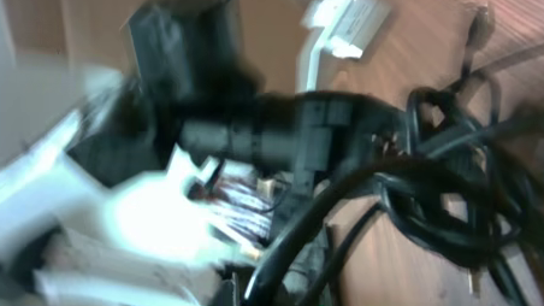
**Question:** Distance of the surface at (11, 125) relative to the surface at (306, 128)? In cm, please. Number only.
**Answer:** 282.8

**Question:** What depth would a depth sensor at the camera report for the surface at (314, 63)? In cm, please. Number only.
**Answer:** 26.9

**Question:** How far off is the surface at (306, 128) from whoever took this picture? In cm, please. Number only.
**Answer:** 24.1

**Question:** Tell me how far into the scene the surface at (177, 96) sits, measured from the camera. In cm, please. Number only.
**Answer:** 27.3

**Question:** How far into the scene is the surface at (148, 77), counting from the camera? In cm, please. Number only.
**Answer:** 26.7

